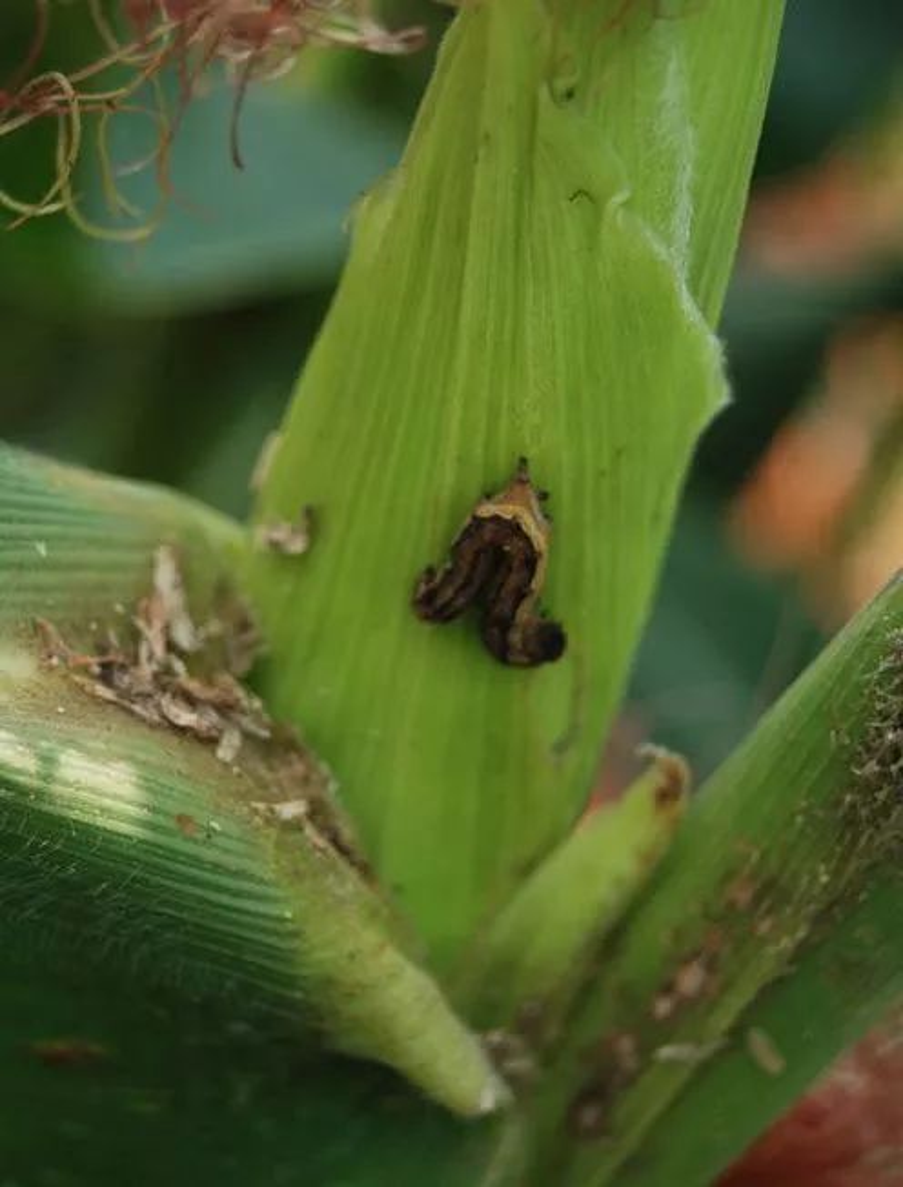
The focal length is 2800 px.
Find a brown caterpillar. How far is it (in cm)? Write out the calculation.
Pixel: (499, 576)
Endpoints: (497, 658), (521, 457)
Size in the image = √((521 − 497)² + (658 − 457)²) = 202 px
Actual size ≈ 1.7 cm
Distance from the camera = focal length × actual size ÷ size in the image = 2800 × 1.7 ÷ 202 = 23.6 cm
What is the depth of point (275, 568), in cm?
25.0
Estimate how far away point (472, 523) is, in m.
0.234
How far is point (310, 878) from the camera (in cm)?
22.6
